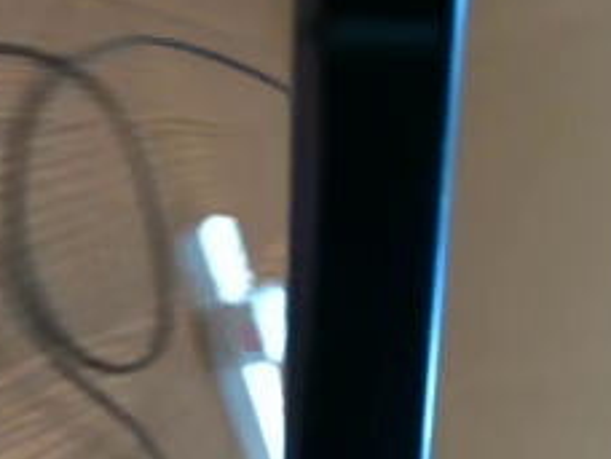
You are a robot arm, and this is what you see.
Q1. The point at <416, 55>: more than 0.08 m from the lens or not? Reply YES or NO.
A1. NO

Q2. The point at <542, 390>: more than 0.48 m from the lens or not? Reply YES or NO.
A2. YES

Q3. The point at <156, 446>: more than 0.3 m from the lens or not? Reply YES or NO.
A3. YES

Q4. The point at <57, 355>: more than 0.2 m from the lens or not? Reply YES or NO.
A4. YES

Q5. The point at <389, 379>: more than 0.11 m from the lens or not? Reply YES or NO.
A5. NO

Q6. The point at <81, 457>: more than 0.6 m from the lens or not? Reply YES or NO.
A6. NO

